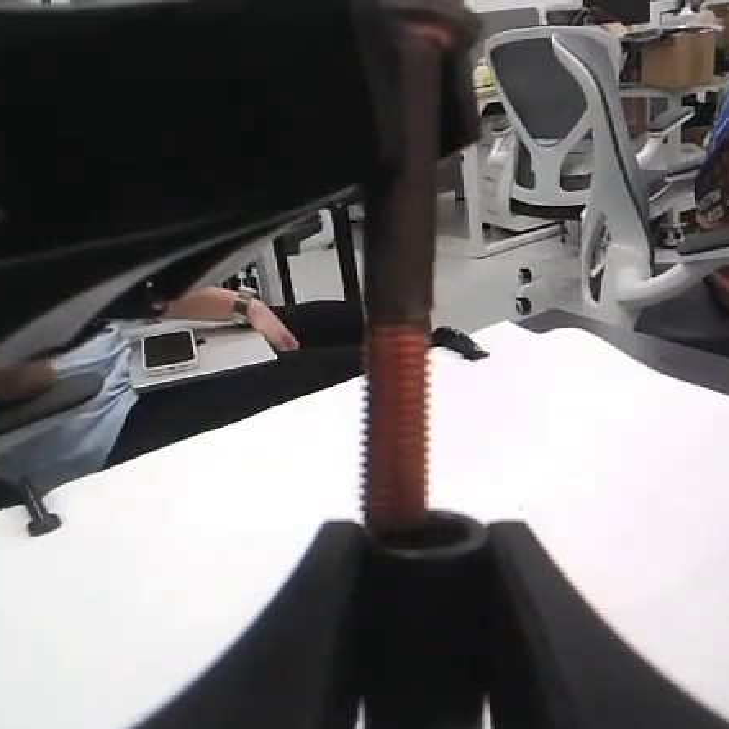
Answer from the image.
Need the cardboard box at pixel (680, 61)'s length.
around 0.29 meters
At what distance from the camera does the cardboard box at pixel (680, 61) appear?
around 3.24 meters
